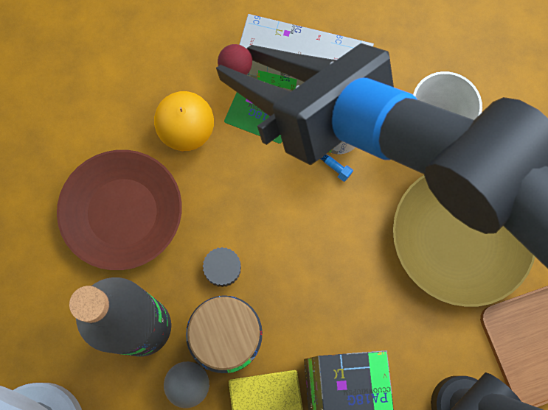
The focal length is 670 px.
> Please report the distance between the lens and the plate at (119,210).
Close to 35.1 inches.
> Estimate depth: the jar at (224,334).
It's 29.5 inches away.
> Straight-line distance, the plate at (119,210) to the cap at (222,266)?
Approximately 6.3 inches.
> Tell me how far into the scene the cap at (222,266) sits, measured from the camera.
It's about 33.9 inches away.
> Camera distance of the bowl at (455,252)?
Its depth is about 35.2 inches.
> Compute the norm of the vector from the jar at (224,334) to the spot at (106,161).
About 11.9 inches.
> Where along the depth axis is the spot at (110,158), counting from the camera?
Roughly 35.2 inches from the viewpoint.
